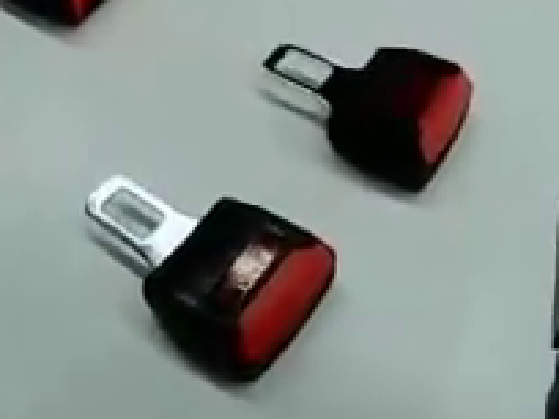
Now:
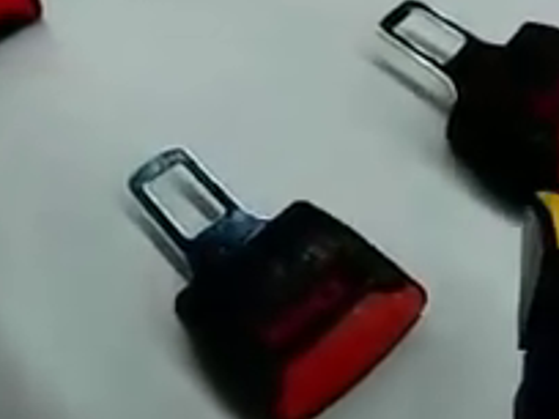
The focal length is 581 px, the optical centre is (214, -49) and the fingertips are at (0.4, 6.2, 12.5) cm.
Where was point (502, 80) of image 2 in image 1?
[365, 95]
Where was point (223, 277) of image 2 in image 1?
[174, 266]
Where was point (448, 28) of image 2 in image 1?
[317, 62]
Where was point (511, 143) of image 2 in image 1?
[379, 140]
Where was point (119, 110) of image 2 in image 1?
[61, 158]
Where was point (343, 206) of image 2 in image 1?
[256, 204]
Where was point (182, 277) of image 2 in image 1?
[139, 276]
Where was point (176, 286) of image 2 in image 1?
[137, 282]
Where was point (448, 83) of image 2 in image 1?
[322, 102]
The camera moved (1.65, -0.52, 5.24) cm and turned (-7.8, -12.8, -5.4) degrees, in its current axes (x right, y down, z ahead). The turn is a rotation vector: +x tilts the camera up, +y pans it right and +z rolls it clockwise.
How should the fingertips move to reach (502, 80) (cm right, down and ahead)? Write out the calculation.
In image 1: (365, 95)
Lens distortion: too large to triangulate
Estimated depth ≈ 16.2 cm
Right of the camera ≈ 9.0 cm
Down from the camera ≈ 4.1 cm
Offset = (right, down, depth) − fingertips = (9.0, 4.1, 16.2) − (0.4, 6.2, 12.5) = (8.6, -2.1, 3.7) cm
If I closed now, would that point be between the fingertips? no
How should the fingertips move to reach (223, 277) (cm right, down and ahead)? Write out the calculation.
In image 1: (174, 266)
Lens distortion: noticeable, but triangulation still works here
With the camera's turn undone = (174, 266) rotated by (7.8, 12.8, 5.4) degrees = (279, 172)
Shift in y = 172 − 277 = -105 px
Pixels from centre = 172 − (-49) = 221 px
Depth = (focal length × move down − pixels from centre × move ahead) ÷ shift = (581 × (-0.52) − 221 × 5.24) ÷ (-105) = (-302.12 − 1158.04) ÷ (-105) = -1460.16 ÷ (-105) = 13.9 cm
Right of the camera ≈ 0.2 cm
Down from the camera ≈ 8.8 cm
Offset = (right, down, depth) − fingertips = (0.2, 8.8, 13.9) − (0.4, 6.2, 12.5) = (-0.2, 2.6, 1.4) cm
If I closed now, would that point be between the fingertips? no
